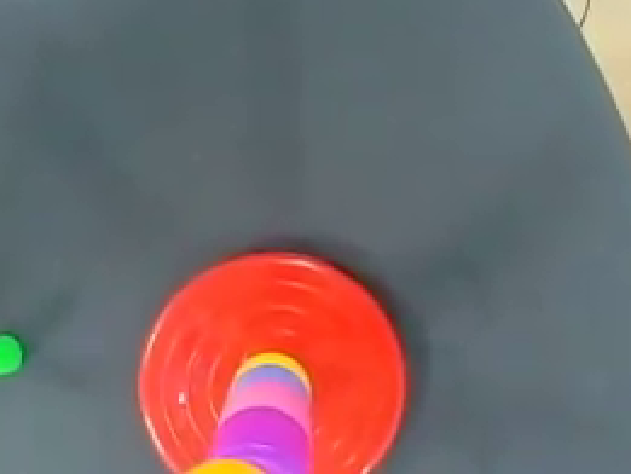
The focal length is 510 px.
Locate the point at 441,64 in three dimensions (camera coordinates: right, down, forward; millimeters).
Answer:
(94, -127, 352)

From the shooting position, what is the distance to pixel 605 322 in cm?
33.3

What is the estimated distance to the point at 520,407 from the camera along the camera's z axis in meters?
0.323

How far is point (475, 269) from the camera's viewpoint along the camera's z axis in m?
0.334

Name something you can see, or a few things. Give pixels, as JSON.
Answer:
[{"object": "purple cylinder", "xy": [262, 443]}]

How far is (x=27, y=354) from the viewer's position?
31.6 cm

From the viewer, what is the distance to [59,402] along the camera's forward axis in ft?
1.026

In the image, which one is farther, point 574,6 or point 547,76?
point 574,6

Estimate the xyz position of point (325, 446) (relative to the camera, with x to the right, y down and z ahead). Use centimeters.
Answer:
(0.9, 12.8, 29.7)

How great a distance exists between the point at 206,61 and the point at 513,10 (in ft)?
0.798

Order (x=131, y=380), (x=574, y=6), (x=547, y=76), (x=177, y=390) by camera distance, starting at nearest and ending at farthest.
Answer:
(x=177, y=390) → (x=131, y=380) → (x=547, y=76) → (x=574, y=6)

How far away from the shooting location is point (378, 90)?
348mm

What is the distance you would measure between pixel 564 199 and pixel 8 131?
41.5cm

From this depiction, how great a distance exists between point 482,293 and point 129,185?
9.84 inches

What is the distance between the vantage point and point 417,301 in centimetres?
33.0

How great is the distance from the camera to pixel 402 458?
0.316 m

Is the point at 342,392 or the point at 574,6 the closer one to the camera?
the point at 342,392

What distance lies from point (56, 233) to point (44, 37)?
166mm
